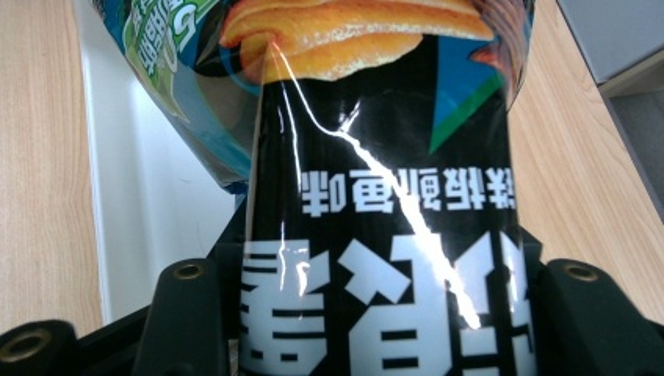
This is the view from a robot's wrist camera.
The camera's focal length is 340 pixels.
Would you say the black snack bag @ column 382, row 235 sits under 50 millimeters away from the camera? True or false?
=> False
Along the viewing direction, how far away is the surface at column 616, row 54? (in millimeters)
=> The surface at column 616, row 54 sits about 1110 millimeters away.
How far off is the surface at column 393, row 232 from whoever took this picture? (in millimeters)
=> About 61 millimeters.
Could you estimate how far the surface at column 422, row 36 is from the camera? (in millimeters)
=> About 65 millimeters.
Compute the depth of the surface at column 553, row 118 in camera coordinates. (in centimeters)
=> The camera is 33.6 centimeters from the surface at column 553, row 118.
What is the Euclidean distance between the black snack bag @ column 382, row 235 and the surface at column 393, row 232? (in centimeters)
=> ~0.2 centimeters
